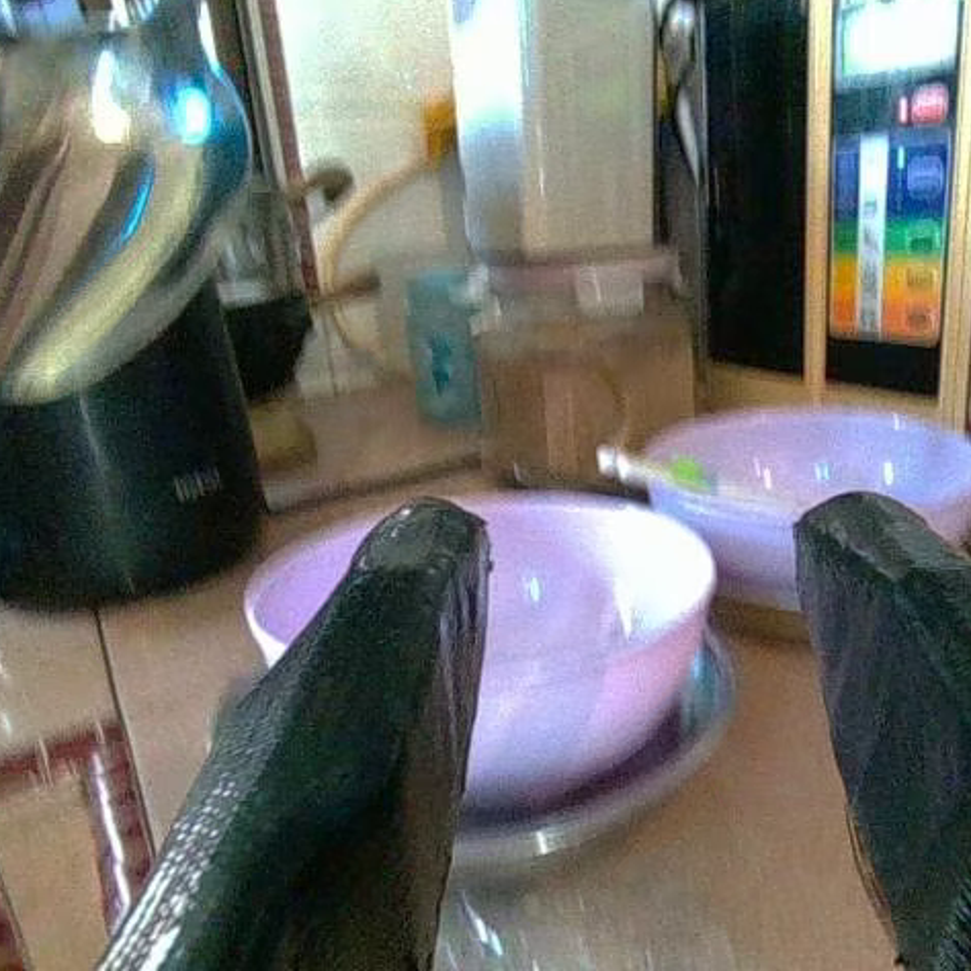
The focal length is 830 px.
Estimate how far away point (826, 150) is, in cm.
44.5
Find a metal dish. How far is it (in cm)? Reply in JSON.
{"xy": [500, 842], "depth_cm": 20.4}
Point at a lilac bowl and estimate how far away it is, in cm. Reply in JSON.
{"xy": [601, 582], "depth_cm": 29.9}
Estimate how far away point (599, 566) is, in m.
0.303
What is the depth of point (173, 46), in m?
0.353
